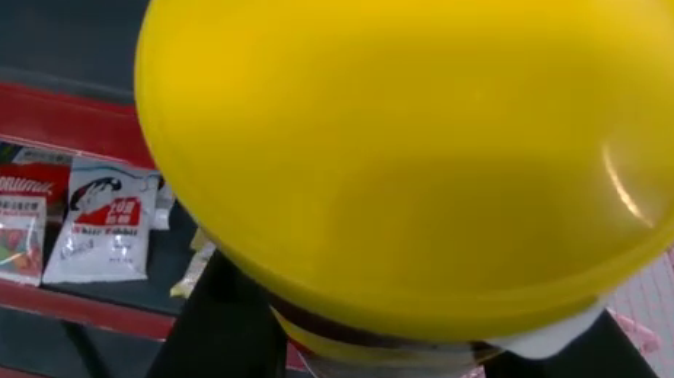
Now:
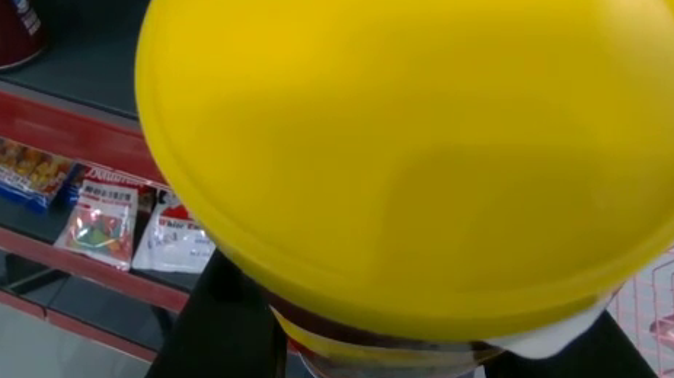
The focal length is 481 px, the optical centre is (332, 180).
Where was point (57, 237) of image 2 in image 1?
out of view
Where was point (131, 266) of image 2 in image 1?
[42, 281]
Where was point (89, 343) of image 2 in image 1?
out of view
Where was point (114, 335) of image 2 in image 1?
[25, 372]
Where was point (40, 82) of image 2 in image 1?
out of view
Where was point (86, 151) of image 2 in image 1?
out of view
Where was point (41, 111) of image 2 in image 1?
out of view
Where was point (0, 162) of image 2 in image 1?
out of view
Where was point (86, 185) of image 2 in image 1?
out of view
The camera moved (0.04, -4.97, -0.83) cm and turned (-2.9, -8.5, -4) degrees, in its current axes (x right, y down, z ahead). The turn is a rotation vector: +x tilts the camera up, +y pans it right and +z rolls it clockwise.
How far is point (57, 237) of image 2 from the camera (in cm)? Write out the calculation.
In image 1: out of view, so can't triangulate
Depth by eye ~ 72.6 cm
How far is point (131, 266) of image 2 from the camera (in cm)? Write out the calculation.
In image 1: (42, 281)
Lens distortion: small
With the camera's turn undone = (42, 281) rotated by (2.9, 8.5, 4) degrees = (129, 233)
Disparity in y = 233 - 266 = -33 px
Pixels from centre = 233 - 180 = 53 px
Depth = (focal length * move down - pixels from centre * move ahead) / disparity = (481 * (-4.97) - 53 * (-0.83)) / (-33) = (-2390.57 - (-43.99)) / (-33) = -2346.58 / (-33) = 71.1 cm
